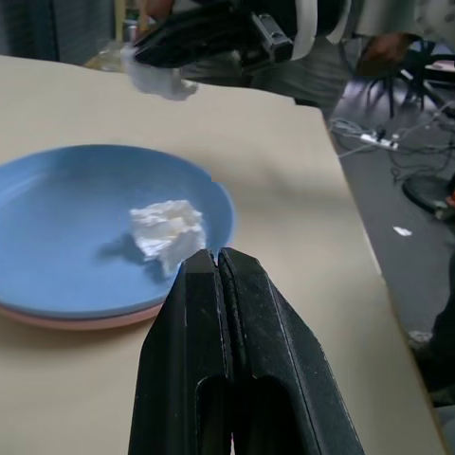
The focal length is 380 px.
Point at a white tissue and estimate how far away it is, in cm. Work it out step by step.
Pixel: (169, 234)
Edge pixels: (137, 244), (204, 231)
Apparent span = √((204 - 137)² + (244 - 231)²) = 68 px
Actual span ≈ 4.8 cm
Depth = focal length × actual span / apparent span = 380 × 4.8 / 68 = 26.8 cm
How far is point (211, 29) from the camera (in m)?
0.237
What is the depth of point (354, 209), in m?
0.346
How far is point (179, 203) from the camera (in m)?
0.272
